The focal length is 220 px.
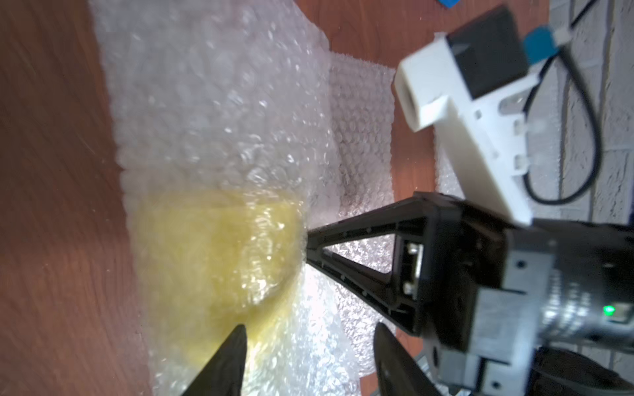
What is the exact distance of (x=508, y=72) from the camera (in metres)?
0.097

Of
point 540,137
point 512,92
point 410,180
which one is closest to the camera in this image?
point 512,92

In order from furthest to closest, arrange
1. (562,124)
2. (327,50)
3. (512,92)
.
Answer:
(562,124)
(327,50)
(512,92)

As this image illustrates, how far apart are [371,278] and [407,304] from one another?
26mm

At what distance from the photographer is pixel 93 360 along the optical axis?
13.8cm

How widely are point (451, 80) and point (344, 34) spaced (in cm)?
13.3

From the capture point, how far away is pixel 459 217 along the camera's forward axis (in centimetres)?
10.8

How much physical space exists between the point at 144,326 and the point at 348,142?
0.204 metres

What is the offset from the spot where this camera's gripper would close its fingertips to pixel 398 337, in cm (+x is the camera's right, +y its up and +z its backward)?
(10.5, -10.8, -18.1)

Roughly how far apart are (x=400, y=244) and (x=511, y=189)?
0.187 feet

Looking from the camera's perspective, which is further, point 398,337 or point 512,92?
point 398,337

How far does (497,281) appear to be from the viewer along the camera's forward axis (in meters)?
0.088

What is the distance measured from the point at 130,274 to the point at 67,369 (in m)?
0.060

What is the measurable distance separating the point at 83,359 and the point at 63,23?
18.0 centimetres

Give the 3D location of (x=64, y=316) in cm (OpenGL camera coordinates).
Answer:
(-14.6, -6.3, -12.9)

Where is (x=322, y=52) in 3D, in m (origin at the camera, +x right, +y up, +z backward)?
(0.007, 0.117, -0.186)

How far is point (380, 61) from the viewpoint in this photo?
21.6 cm

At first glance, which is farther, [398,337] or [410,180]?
[398,337]

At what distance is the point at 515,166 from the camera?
4.05 inches

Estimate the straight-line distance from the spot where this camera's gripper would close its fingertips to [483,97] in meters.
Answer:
0.122

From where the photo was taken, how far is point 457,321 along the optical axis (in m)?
0.097

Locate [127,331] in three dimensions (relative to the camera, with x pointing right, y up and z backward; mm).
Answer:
(-121, -79, -144)

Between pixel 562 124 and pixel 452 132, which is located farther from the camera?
pixel 562 124

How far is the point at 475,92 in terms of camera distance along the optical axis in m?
0.099

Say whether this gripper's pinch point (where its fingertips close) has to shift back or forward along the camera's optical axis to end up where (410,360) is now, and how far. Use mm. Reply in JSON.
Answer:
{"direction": "back", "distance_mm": 24}

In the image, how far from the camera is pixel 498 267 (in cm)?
8.8

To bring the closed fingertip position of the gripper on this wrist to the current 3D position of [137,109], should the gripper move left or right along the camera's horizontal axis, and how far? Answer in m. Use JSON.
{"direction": "left", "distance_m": 0.106}
